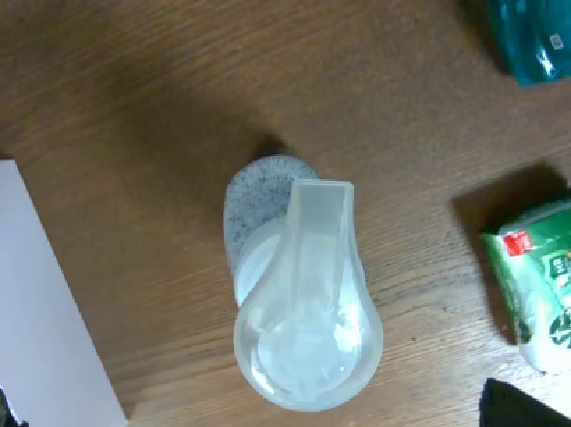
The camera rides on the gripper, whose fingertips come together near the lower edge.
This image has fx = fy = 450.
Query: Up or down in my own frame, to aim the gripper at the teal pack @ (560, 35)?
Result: up
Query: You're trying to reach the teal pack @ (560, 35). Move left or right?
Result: right
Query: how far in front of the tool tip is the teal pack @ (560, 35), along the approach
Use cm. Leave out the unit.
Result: 13.3
